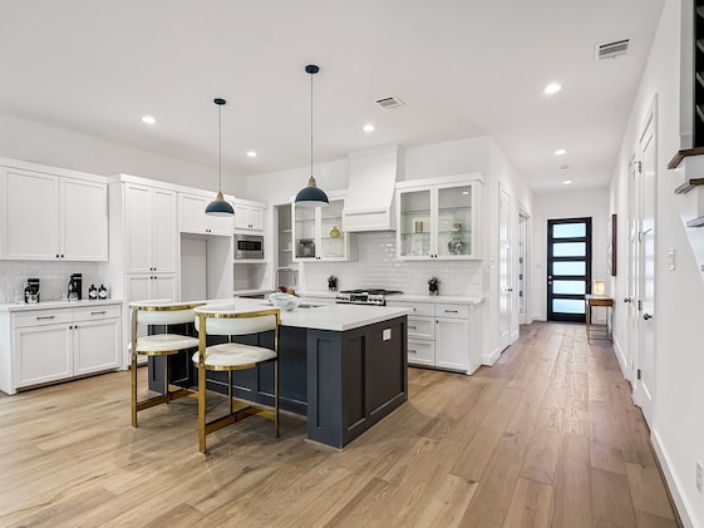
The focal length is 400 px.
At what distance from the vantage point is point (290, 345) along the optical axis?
10.9ft

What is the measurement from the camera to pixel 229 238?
20.6 ft

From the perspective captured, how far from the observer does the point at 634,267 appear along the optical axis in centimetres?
400

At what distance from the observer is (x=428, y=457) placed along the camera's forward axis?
2650 mm

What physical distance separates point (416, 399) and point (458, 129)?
10.4 feet

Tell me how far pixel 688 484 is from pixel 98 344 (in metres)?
5.26

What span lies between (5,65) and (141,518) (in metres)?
3.66

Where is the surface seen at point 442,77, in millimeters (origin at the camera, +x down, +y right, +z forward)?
(-1625, 785, 3564)

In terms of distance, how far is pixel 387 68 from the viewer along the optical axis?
3.39m

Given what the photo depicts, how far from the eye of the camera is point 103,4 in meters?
2.55

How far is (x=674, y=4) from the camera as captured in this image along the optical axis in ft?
7.76

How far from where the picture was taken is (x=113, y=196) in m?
4.92

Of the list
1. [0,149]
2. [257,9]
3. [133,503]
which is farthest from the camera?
[0,149]

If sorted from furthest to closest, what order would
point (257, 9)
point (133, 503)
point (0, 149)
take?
point (0, 149) → point (257, 9) → point (133, 503)

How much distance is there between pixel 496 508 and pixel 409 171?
174 inches

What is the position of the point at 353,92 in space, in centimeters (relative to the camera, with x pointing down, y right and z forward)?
(-161, 1, 382)

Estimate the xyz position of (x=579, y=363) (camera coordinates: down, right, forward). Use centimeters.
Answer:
(129, 293, 524)

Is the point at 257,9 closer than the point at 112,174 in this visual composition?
Yes

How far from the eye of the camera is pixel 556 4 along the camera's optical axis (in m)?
2.61

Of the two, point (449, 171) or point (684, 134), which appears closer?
point (684, 134)

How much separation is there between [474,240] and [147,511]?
4.19m

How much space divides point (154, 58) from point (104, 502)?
3.11 m

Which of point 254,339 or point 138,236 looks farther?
point 138,236
